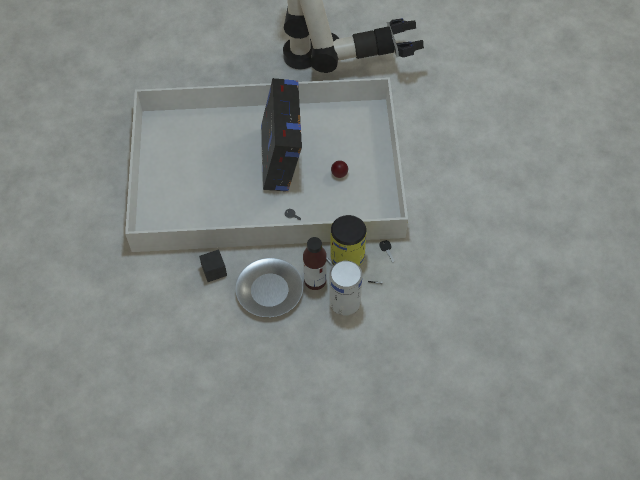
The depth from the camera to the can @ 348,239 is 1.85 meters.
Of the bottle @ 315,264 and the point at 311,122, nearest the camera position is the bottle @ 315,264.
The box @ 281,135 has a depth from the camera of 1.91 meters.
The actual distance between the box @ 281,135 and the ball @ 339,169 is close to 0.18 meters.
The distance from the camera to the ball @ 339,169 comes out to 2.03 meters.
